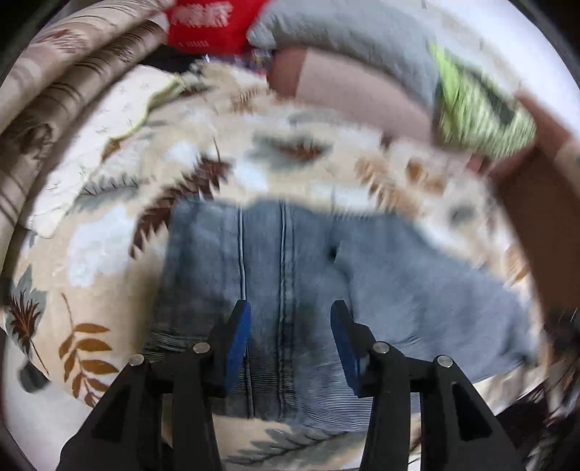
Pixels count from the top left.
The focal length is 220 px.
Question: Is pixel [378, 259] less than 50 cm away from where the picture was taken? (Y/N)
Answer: Y.

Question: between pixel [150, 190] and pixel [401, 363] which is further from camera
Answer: pixel [150, 190]

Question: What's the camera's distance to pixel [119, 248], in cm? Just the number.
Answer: 16.9

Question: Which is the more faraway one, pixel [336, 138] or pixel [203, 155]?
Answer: pixel [336, 138]

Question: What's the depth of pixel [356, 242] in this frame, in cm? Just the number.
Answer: 22.9

